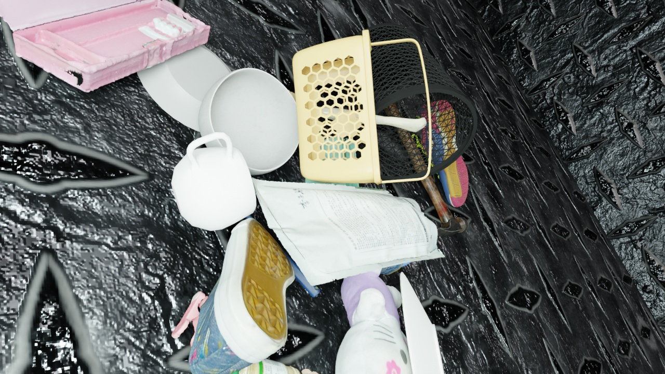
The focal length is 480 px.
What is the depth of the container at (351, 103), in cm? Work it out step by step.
Edge pixels: (364, 30), (364, 183)
Real span ~ 20.0 cm
Span in the image = 183 - 30 = 153 px
Distance = focal length * real span / span in the image = 480 * 20.0 / 153 = 62.7 cm
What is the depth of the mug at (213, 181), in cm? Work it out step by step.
Edge pixels: (194, 139), (229, 226)
Real span ~ 9.9 cm
Span in the image = sqrt((229 - 194)**2 + (226 - 139)**2) = 94 px
Distance = focal length * real span / span in the image = 480 * 9.9 / 94 = 50.6 cm
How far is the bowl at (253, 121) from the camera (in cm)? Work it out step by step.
Edge pixels: (251, 68), (251, 174)
Real span ~ 13.9 cm
Span in the image = 174 - 68 = 106 px
Distance = focal length * real span / span in the image = 480 * 13.9 / 106 = 62.9 cm
